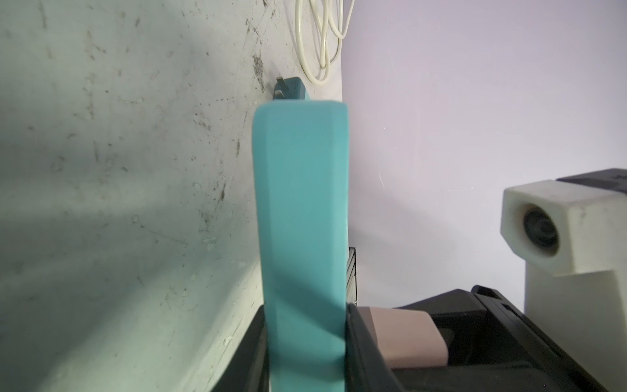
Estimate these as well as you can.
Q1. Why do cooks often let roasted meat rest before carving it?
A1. So it keeps more of its juices

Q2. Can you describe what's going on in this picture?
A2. A dark gripper holds a long, smooth object above a scuffed, pale work surface. A light-coloured cord lies looped near the top, and a plain pale wall or floor fills the background. On the right is a white piece of equipment with a round, dark lens-like opening.

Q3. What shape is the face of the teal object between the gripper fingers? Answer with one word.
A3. Rectangular

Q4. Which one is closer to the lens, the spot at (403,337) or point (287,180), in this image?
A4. Point (287,180), I think.

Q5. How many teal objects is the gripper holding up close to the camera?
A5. The gripper is holding one teal object.

